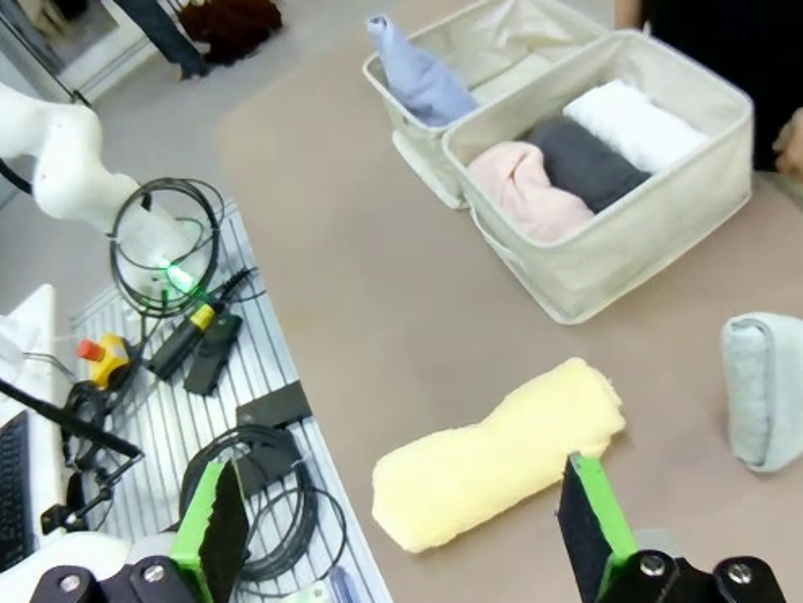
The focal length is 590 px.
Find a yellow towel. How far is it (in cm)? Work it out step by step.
Location: (451, 480)
Edges: (375, 520), (614, 391)
Size in pixels = √((614 - 375)² + (520 - 391)²) = 272 px
True size ≈ 24.0 cm
Distance from the camera = focal length · true size / size in pixels = 590 · 24.0 / 272 = 52.1 cm
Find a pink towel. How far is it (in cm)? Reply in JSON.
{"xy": [509, 171], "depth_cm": 62.2}
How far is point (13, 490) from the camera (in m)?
0.918
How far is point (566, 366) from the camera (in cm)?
53.0
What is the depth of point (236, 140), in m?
1.051
